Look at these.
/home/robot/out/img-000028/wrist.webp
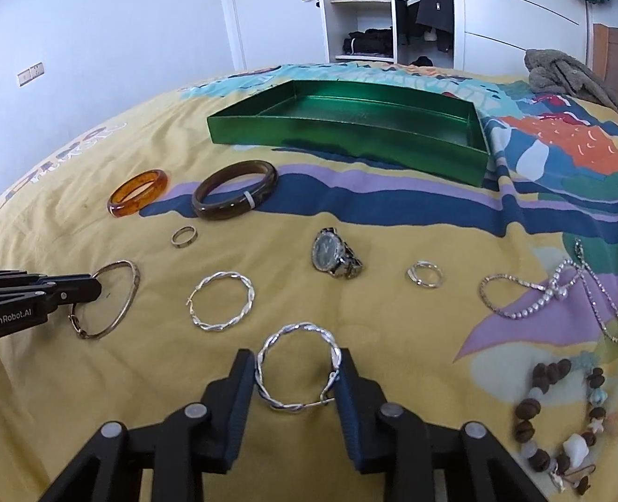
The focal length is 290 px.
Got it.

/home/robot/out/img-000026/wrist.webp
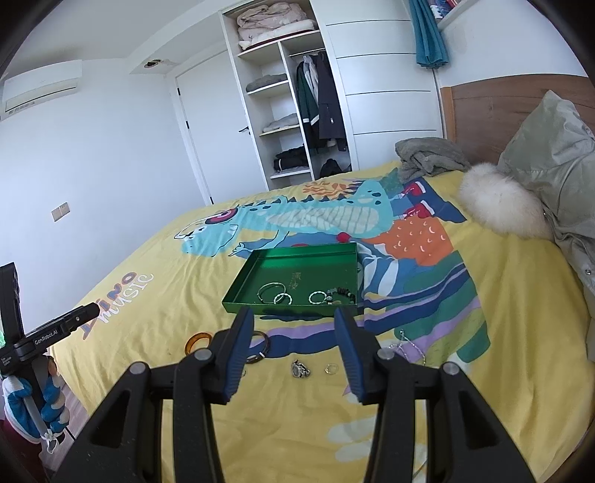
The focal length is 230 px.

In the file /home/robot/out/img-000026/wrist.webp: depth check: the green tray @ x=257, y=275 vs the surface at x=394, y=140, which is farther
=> The surface at x=394, y=140.
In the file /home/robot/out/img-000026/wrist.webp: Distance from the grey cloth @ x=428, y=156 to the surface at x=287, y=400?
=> 0.887 m.
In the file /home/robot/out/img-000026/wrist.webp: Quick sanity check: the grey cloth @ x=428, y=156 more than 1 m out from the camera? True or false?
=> False.
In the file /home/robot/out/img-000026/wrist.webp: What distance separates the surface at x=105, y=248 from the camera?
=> 1.433 m.
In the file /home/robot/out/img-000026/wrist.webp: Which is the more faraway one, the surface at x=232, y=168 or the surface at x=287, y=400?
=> The surface at x=232, y=168.
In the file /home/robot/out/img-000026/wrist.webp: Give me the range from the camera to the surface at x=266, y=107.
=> 1.816 m.
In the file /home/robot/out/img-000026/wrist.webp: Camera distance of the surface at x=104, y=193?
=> 1.406 m.
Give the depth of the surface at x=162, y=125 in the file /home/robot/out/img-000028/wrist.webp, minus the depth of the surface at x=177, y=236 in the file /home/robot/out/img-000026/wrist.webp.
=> -0.650 m.
